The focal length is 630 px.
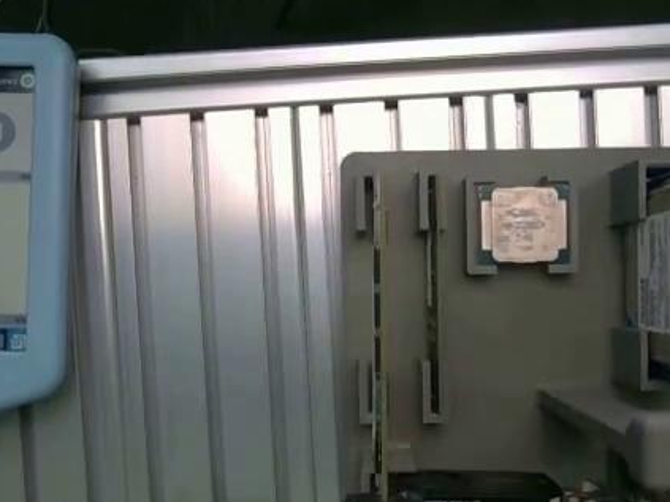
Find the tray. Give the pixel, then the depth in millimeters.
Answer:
[506, 360], 369 millimeters

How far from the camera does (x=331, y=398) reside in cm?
37.9

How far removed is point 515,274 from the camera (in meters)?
0.372

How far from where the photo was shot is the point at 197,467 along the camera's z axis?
1.243 ft

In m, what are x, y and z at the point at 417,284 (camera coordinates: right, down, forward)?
(0.050, 0.021, 0.374)

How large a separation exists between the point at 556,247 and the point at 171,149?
9.45 inches

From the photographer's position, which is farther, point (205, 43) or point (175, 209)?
point (205, 43)

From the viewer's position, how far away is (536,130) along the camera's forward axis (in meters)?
0.386

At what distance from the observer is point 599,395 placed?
0.347m

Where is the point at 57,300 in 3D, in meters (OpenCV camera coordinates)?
(-0.158, 0.028, 0.355)

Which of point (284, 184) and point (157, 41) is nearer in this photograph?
point (284, 184)

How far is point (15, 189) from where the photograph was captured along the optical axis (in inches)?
14.29

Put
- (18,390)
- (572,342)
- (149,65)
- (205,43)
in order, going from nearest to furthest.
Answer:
(18,390), (572,342), (149,65), (205,43)

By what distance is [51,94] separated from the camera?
14.44 inches

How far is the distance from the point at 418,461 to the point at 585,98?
0.245 metres

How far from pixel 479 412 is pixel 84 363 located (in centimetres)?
24.5

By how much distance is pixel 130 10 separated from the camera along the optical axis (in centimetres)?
130.7

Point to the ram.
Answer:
[380, 390]

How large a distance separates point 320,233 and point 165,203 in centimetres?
9.8
